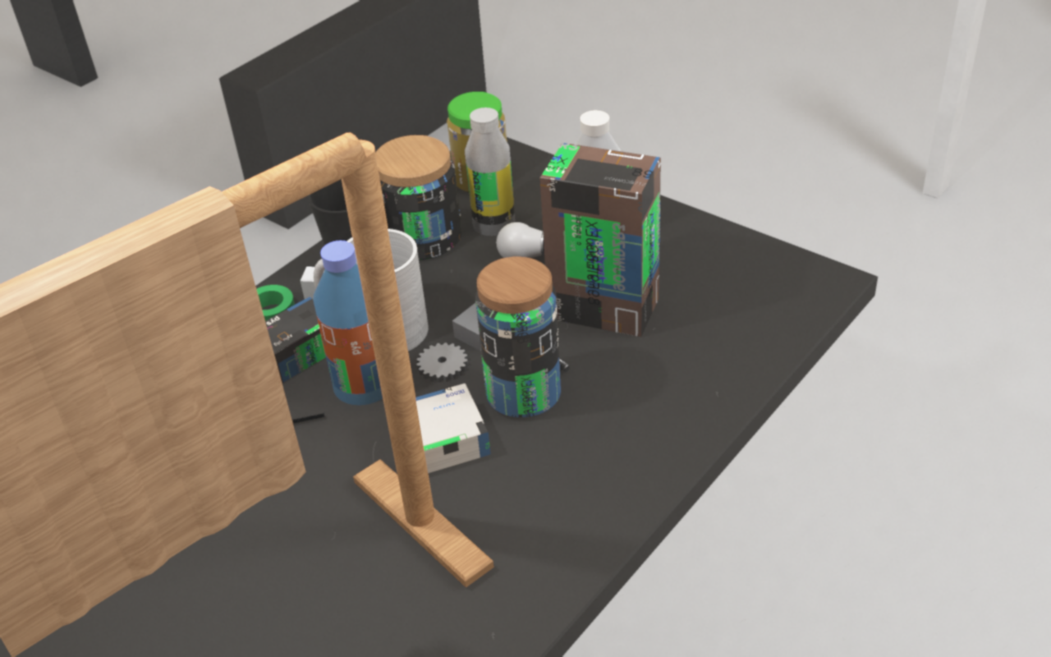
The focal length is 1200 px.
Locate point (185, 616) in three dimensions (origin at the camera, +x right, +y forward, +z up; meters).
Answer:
(-0.278, 0.985, -0.236)

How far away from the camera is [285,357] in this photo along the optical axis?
1178mm

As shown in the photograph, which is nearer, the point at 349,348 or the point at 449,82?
the point at 349,348

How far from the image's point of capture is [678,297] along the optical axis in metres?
1.256

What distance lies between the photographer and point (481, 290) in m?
1.056

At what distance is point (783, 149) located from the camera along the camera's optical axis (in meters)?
2.759

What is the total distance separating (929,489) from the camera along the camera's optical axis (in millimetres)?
1971

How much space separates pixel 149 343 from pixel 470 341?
0.509 m

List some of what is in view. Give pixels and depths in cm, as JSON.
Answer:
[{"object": "bulb", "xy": [520, 241], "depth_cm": 128.7}, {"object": "box", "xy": [451, 428], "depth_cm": 108.8}]

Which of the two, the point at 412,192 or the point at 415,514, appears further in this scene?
the point at 412,192

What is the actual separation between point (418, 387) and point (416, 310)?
0.258 ft

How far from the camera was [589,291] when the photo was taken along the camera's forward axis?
1197mm

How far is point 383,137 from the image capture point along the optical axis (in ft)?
9.058

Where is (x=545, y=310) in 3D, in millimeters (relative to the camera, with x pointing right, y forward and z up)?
(18, 1059, 16)

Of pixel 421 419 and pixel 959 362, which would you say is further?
pixel 959 362

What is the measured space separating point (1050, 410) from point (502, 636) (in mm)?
1472

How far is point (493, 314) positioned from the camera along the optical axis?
1057mm

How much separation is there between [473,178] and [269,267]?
1310 millimetres
